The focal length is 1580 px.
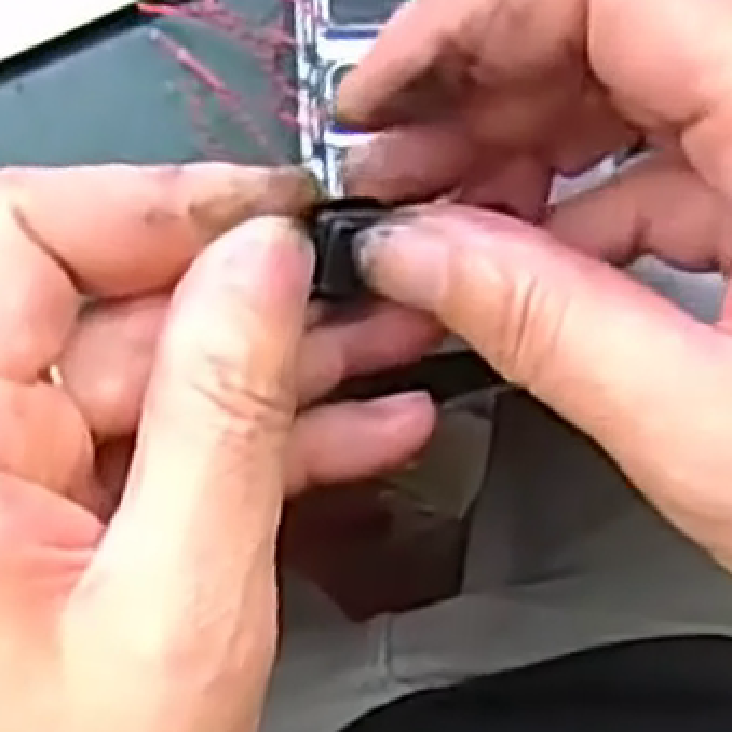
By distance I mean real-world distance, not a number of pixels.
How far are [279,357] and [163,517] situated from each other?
2.8 centimetres

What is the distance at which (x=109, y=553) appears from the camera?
21.2 cm

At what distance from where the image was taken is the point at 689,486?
20.9cm

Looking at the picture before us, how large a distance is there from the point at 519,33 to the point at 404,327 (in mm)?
56

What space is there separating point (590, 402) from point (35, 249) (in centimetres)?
7.9

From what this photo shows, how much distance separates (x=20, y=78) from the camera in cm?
30.6

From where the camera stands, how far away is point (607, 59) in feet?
0.68

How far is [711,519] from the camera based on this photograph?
0.689 ft

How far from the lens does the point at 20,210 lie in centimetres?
21.4

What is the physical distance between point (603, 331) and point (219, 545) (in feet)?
0.20

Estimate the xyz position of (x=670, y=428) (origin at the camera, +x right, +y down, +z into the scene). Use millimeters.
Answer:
(41, 8, 211)

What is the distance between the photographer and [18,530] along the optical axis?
205mm

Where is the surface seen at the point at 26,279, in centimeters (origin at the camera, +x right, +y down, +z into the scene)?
(-4.5, -1.1, 21.3)

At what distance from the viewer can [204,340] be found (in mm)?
219

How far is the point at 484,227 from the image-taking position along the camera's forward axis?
0.752 ft

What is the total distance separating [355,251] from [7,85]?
103 mm

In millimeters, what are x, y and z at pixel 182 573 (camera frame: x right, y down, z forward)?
(-24, 27, 209)
